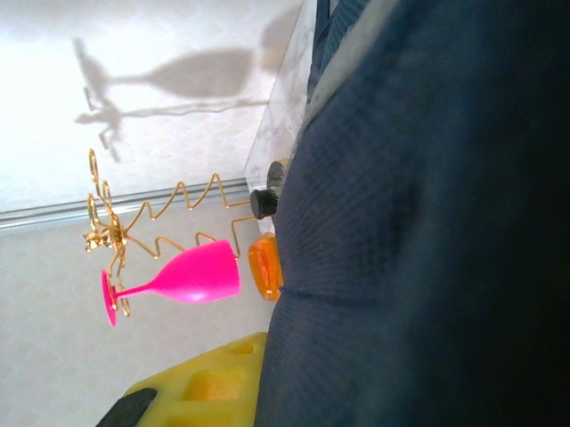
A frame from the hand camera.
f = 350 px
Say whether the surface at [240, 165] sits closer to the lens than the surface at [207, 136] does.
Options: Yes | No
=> No
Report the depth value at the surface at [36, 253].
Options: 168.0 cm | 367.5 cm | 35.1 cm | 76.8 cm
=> 76.8 cm
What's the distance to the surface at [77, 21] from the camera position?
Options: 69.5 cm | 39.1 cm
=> 39.1 cm
